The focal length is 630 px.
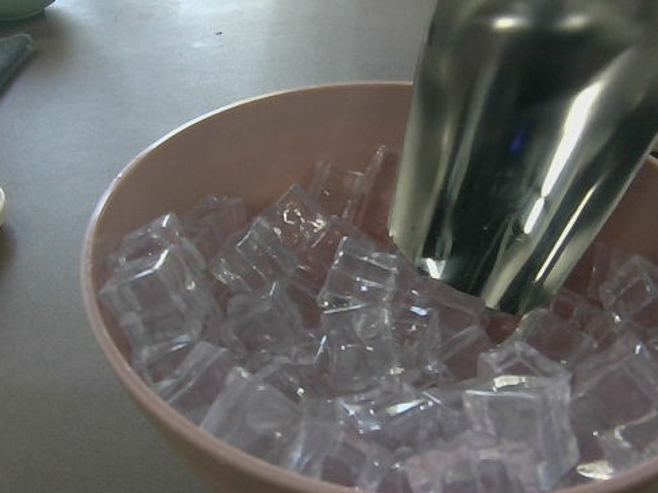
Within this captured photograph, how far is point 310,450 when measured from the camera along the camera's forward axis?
168 mm

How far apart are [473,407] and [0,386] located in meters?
0.199

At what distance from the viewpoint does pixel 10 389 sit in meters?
0.264

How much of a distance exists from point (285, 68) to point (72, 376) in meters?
0.335

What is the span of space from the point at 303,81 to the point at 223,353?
35.8 cm

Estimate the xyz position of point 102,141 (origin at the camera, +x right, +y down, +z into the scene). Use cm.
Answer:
(-15.2, -7.1, 42.8)

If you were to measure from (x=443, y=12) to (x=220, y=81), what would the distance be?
0.309 m

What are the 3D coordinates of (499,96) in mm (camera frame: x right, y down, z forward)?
(56, -49, 207)

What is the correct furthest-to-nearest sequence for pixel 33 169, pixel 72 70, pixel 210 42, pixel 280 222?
pixel 210 42, pixel 72 70, pixel 33 169, pixel 280 222

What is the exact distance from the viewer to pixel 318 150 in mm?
274

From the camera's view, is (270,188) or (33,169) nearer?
(270,188)

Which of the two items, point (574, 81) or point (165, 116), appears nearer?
point (574, 81)

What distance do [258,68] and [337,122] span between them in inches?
10.90

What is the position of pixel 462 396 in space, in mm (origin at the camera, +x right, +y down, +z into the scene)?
(40, 45, 186)

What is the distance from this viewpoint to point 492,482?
0.512 ft

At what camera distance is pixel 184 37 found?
0.576m

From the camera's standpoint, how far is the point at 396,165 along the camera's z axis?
28.1 cm

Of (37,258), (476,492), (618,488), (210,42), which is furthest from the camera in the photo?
(210,42)

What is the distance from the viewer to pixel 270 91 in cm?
49.2

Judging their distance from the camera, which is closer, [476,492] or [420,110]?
[476,492]

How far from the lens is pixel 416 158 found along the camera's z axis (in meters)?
0.236

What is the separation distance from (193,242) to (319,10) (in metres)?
0.468

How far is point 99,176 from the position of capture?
1.291 feet
